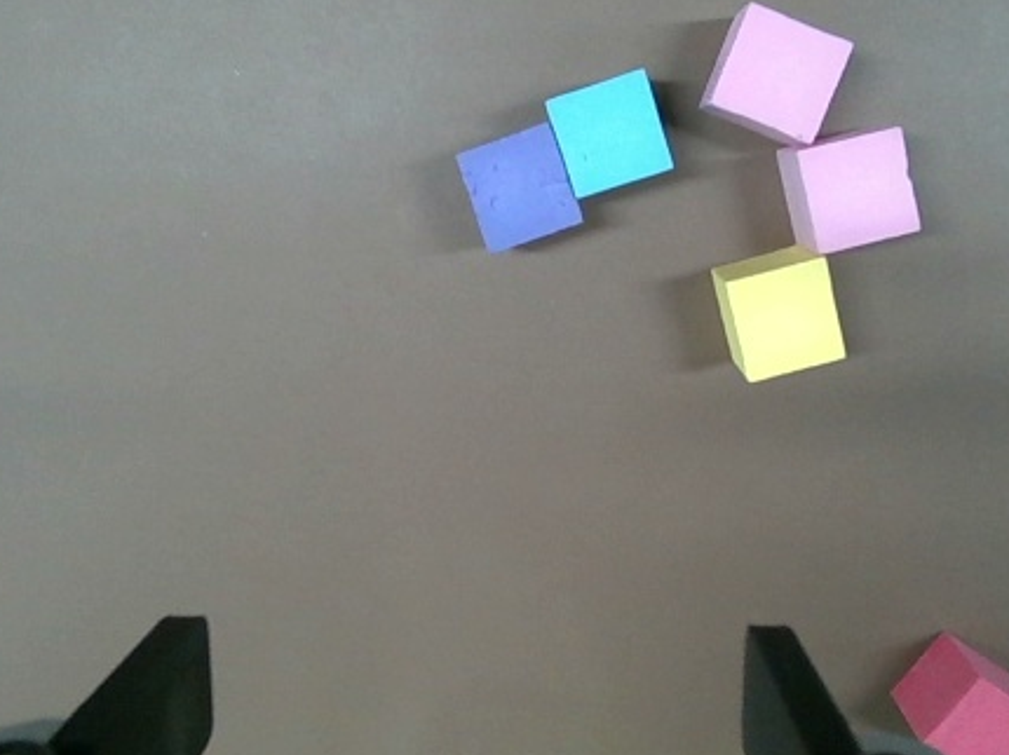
Operator: Image-space vertical direction of the matte yellow foam cube seen at [775, 296] relative to the pinkish-red block seen at [963, 704]: up or down?
Robot: up
Operator: Answer up or down. In the frame, which way is the pink block seen at [780, 66] from the pinkish-red block seen at [963, 704]?
Robot: up
Operator: In the photo, is the pinkish-red block seen at [963, 704] right or left of the pink block seen at [780, 66]?
Robot: right
Operator: in this photo, which way does the pinkish-red block seen at [963, 704] have to slide to end up at the matte yellow foam cube seen at [775, 296]: right or left?
Robot: left
